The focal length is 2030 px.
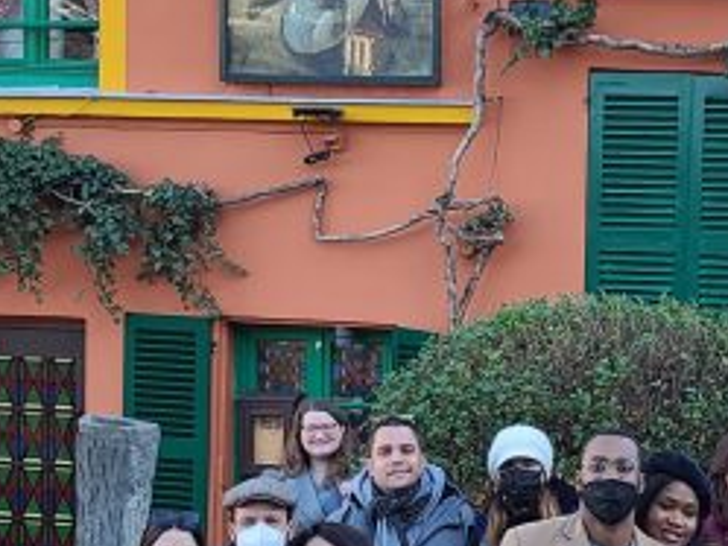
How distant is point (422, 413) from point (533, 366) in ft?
1.39

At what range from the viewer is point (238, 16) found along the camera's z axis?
10863mm

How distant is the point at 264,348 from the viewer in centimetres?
1126

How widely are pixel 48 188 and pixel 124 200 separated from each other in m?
0.41

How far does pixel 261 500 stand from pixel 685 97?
5325 millimetres

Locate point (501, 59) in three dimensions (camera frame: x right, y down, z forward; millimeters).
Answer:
(715, -1094, 10502)

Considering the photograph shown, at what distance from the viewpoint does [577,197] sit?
1047 cm

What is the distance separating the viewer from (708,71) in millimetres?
10212

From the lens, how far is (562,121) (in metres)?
10.5

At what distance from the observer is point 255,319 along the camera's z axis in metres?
11.1

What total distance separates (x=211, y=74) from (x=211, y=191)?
2.02 feet

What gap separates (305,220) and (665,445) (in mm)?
4504

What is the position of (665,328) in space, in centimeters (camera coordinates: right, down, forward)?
(106, 19, 705)

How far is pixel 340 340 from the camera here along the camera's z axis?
36.1 ft

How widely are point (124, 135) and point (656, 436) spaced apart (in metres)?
5.19

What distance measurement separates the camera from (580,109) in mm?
10439

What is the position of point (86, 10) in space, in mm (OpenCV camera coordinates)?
(-1496, -1430, 11473)

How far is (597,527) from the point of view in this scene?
520cm
